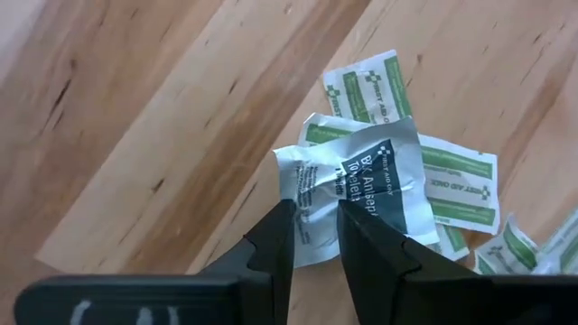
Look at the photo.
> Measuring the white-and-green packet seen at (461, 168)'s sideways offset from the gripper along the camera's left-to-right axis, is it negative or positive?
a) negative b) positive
b
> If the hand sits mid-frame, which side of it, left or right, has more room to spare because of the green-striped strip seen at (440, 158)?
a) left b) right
a
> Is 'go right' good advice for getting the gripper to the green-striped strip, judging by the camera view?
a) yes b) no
a
